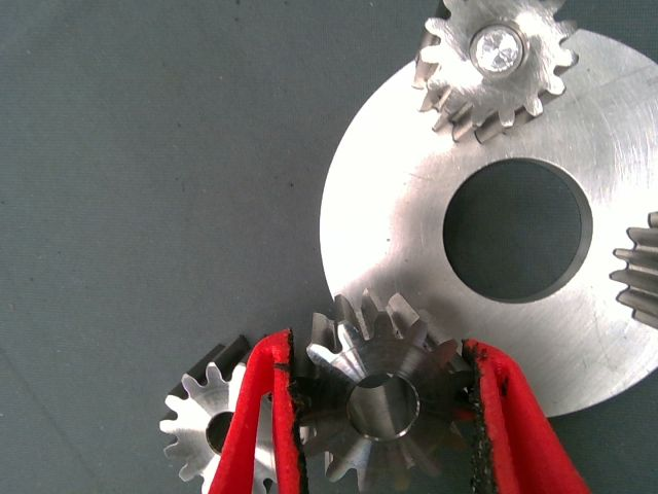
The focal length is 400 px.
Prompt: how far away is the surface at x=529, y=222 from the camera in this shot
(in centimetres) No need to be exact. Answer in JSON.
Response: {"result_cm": 14}

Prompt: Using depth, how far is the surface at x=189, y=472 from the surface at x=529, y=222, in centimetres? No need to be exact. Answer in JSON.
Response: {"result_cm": 15}

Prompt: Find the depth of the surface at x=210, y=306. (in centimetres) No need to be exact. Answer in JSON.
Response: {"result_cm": 16}

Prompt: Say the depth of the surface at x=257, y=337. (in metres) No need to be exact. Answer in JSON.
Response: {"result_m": 0.16}

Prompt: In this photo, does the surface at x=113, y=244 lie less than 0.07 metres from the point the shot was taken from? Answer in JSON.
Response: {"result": false}

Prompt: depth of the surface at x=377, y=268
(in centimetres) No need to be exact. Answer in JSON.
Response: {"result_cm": 14}

